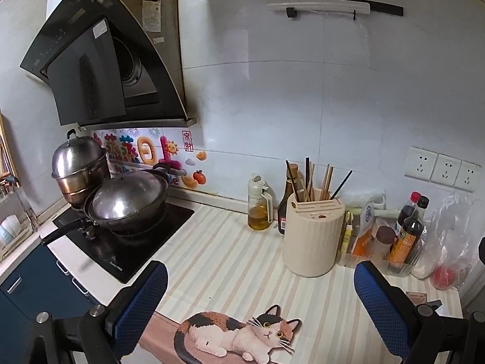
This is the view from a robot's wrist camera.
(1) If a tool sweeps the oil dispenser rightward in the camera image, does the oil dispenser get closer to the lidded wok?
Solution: No
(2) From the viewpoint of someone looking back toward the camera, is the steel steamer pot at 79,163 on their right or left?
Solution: Right
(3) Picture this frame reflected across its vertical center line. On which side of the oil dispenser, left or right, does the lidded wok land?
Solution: Right
